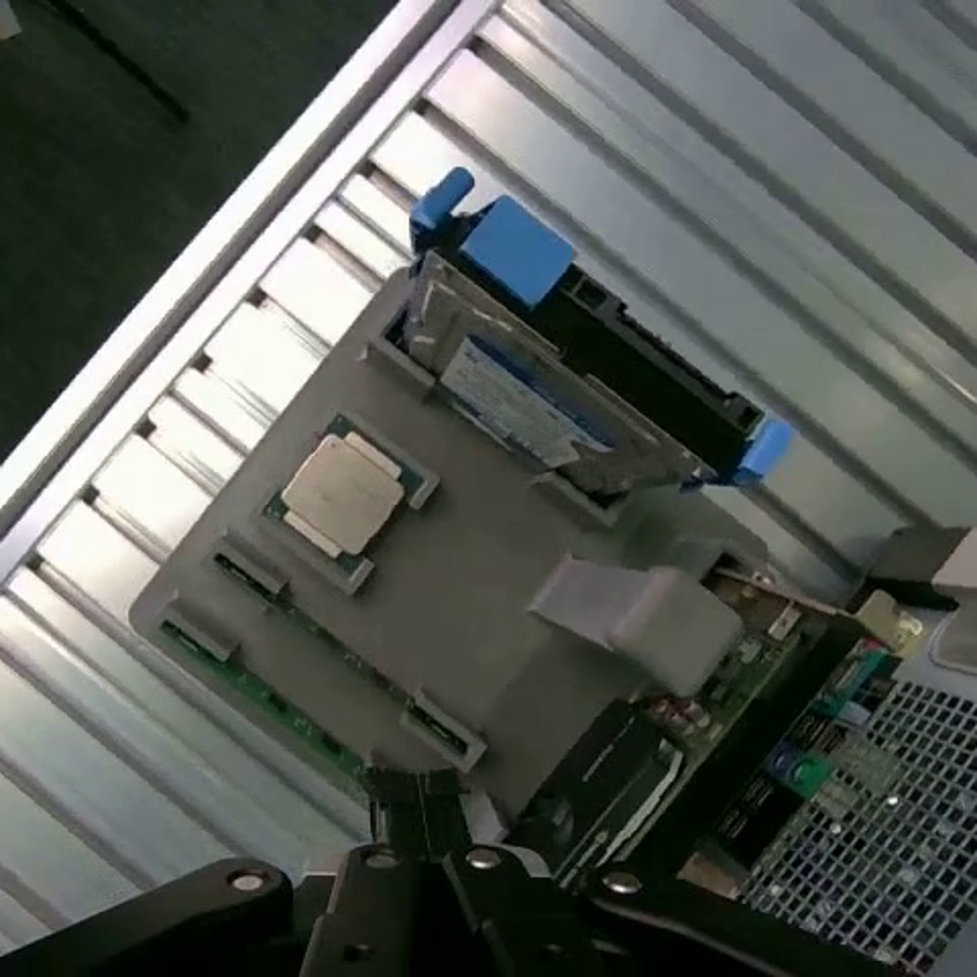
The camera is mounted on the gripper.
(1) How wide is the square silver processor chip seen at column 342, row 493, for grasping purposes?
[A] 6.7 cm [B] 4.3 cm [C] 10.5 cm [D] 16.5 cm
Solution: [B]
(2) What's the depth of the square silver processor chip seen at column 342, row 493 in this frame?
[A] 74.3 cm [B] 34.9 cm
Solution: [B]
